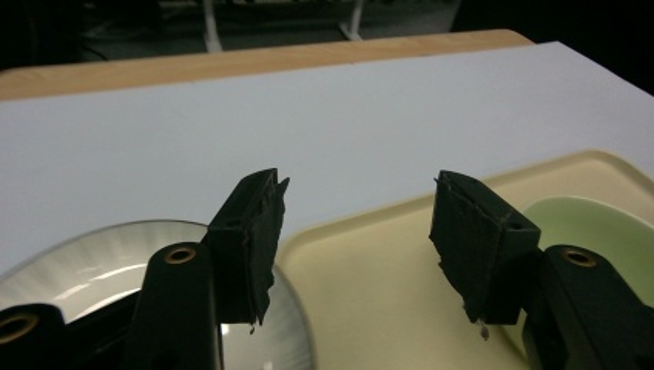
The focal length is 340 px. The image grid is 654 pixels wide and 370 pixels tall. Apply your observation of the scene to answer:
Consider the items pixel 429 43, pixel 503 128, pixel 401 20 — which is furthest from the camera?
pixel 401 20

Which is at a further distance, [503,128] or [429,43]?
[429,43]

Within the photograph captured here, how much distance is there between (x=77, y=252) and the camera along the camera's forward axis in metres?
0.20

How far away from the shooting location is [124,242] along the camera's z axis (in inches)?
8.14

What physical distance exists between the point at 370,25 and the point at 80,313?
7.174 ft

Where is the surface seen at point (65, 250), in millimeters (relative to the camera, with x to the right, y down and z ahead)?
(-152, 38, 193)

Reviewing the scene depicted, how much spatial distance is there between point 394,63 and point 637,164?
30.0 centimetres

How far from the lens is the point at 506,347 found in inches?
8.44

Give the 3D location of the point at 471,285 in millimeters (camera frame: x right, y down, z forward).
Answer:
(36, 25, 83)

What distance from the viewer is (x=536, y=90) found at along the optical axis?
44.8 cm

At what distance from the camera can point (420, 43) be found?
0.54 meters

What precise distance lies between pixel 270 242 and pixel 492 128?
1.180 ft

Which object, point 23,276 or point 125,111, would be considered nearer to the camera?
point 23,276

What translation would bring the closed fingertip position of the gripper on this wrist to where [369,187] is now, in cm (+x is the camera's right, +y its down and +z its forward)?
(2.7, -0.6, 18.1)

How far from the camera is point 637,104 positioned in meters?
0.46

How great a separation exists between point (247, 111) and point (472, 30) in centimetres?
131.3

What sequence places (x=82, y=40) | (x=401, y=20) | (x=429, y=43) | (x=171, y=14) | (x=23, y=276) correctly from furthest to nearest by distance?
(x=401, y=20) > (x=171, y=14) > (x=82, y=40) > (x=429, y=43) > (x=23, y=276)

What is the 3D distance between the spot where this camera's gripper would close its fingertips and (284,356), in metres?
0.12

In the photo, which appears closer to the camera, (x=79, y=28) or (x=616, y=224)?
(x=616, y=224)

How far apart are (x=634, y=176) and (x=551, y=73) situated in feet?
0.72

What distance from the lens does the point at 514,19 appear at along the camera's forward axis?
117.9 cm

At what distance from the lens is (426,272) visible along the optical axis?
0.797 feet

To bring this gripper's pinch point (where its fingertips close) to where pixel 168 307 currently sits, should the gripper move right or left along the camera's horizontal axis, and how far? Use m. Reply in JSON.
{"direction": "left", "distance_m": 0.037}

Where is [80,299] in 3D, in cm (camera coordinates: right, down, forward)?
(-14.4, 6.7, 19.5)

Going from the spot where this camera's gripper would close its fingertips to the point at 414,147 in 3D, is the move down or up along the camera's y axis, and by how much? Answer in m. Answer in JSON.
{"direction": "up", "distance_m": 0.046}

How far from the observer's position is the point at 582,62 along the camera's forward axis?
52.7cm

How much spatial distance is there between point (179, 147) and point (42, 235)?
11.7 cm
